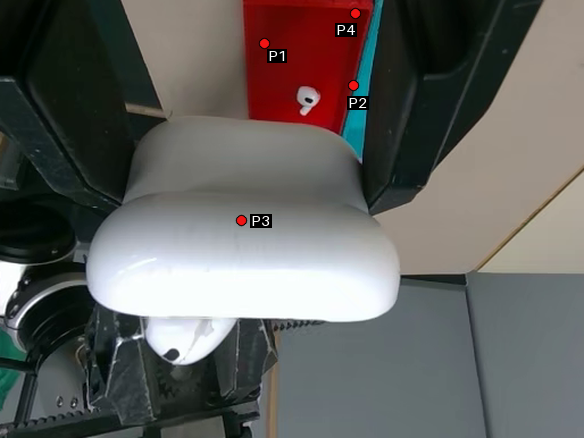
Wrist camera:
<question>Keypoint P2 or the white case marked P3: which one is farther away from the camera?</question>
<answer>keypoint P2</answer>
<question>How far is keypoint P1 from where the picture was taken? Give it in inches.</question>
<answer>11.5 in</answer>
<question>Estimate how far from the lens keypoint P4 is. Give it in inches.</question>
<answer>10.5 in</answer>
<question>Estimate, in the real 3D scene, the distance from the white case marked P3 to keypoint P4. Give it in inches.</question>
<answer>9.2 in</answer>
